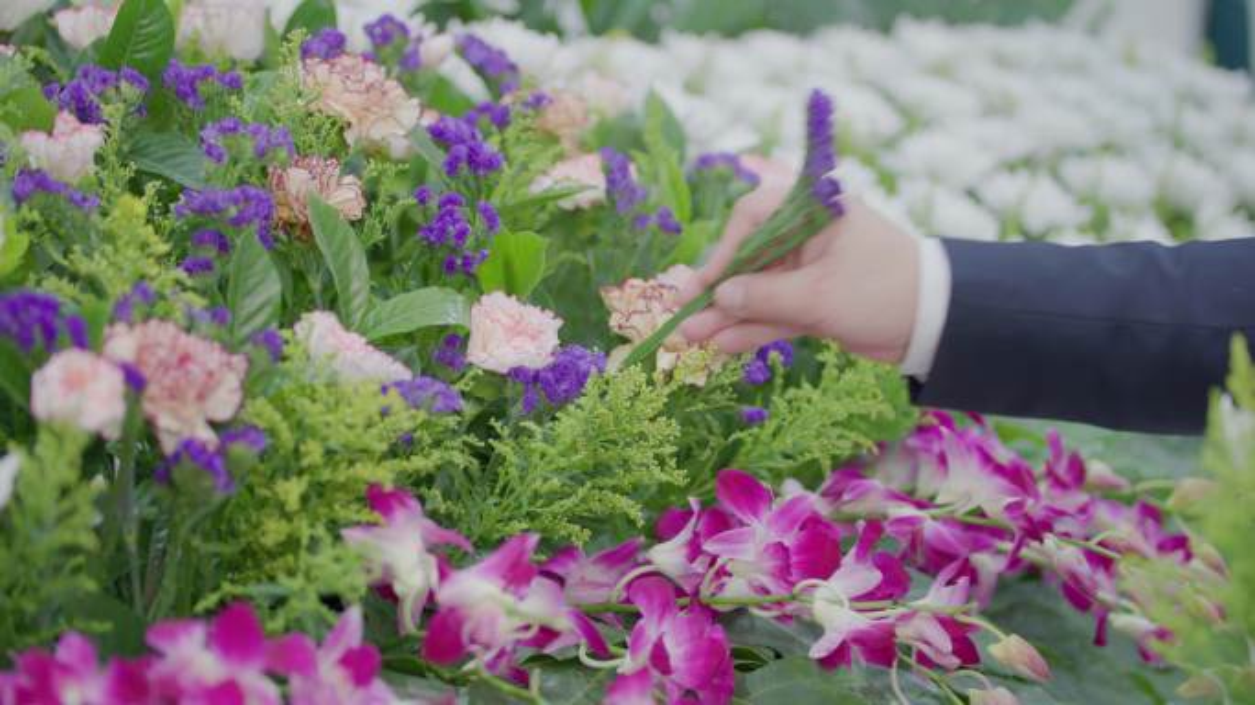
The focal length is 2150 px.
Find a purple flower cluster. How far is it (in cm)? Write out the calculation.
Pixel: (822, 153)
Endpoints: (815, 90), (835, 217)
Span in the image = √((835 − 815)² + (217 − 90)²) = 129 px
Physical span ≈ 6.7 cm
Distance = focal length × physical span / span in the image = 2150 × 6.7 / 129 = 111.7 cm
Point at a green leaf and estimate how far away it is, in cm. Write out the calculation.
Pixel: (342, 261)
Endpoints: (320, 199), (360, 322)
Span in the image = √((360 − 320)² + (322 − 199)²) = 129 px
Physical span ≈ 7.0 cm
Distance = focal length × physical span / span in the image = 2150 × 7.0 / 129 = 116.7 cm
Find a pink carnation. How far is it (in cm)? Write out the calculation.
Pixel: (180, 379)
Endpoints: (112, 325), (228, 419)
Span in the image = √((228 − 112)² + (419 − 325)²) = 149 px
Physical span ≈ 6.7 cm
Distance = focal length × physical span / span in the image = 2150 × 6.7 / 149 = 96.7 cm
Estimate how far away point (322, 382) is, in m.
1.04
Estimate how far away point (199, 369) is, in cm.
96.3
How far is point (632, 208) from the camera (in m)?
1.42
